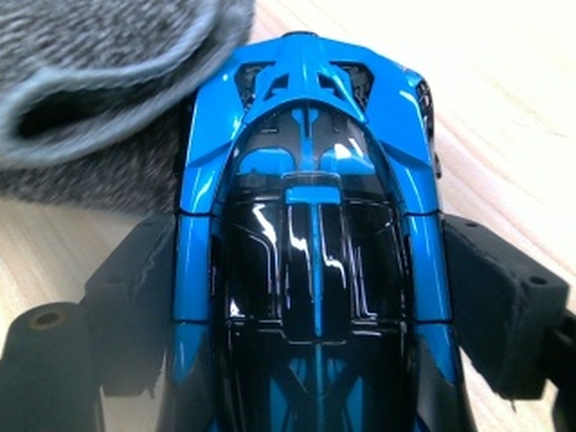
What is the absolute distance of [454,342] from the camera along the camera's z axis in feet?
0.25

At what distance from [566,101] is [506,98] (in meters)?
0.03

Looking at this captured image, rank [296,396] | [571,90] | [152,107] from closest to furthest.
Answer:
1. [296,396]
2. [152,107]
3. [571,90]

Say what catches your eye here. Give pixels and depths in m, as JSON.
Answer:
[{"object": "car", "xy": [306, 224], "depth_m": 0.079}]

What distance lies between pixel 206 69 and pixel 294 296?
58 millimetres

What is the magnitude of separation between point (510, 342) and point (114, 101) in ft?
0.33

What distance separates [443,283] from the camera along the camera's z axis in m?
0.08

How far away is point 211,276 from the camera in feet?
0.26

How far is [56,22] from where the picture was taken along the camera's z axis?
0.314 ft

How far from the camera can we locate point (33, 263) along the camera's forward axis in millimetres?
142

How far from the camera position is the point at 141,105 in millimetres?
101

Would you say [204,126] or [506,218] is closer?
[204,126]

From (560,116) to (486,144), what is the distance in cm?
4.0

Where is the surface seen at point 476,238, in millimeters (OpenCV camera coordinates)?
(37, 4, 79)

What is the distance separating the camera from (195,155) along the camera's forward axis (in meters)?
0.09

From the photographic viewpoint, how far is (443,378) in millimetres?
74

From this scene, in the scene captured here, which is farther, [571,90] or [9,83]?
[571,90]

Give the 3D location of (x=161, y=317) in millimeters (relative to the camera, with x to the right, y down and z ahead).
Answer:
(-24, 19, 72)
